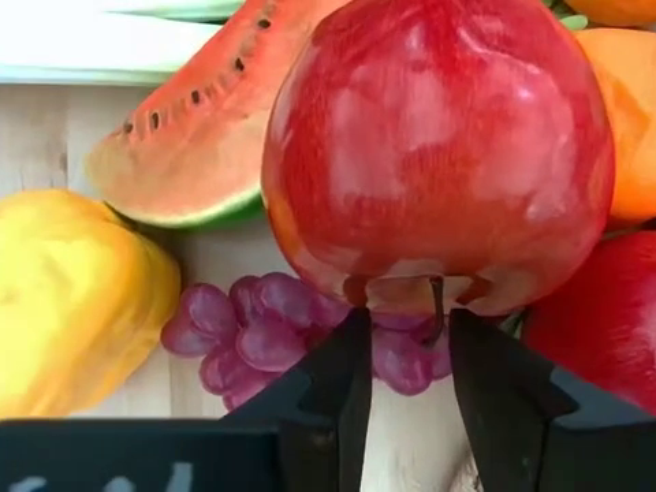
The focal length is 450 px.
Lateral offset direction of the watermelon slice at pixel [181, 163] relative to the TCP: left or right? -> Pretty sure it's left.
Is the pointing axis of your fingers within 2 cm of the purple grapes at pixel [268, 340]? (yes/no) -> No
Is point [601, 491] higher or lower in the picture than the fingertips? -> In the picture, point [601, 491] appears lower than the fingertips.
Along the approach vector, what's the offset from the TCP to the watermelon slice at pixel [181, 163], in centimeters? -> About 5.7 cm, forward only.
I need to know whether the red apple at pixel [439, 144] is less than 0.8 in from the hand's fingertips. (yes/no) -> No
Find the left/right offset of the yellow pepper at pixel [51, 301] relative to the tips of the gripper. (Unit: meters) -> 0.104 m to the left.
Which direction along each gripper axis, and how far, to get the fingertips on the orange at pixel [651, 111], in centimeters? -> The gripper should go 6.5 cm to the right, 4.8 cm up and 3.1 cm forward.
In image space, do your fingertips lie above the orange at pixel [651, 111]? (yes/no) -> No.
